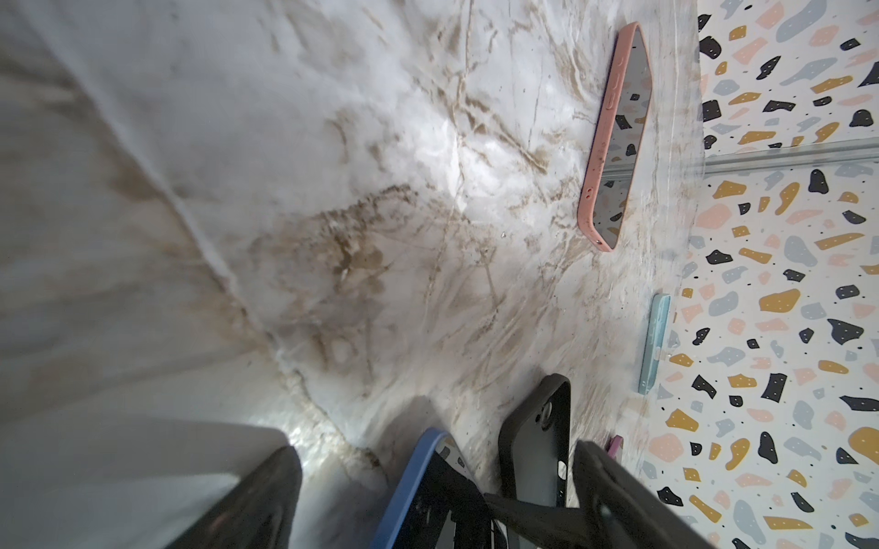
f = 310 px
Operator: If the phone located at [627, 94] were slid straight up to the top edge of the photo, would it still be in the right half?
Robot: Yes.
Operator: Sliding the phone straight sideways out of the frame, which way is the shorter trip, left or right?
Robot: Right.
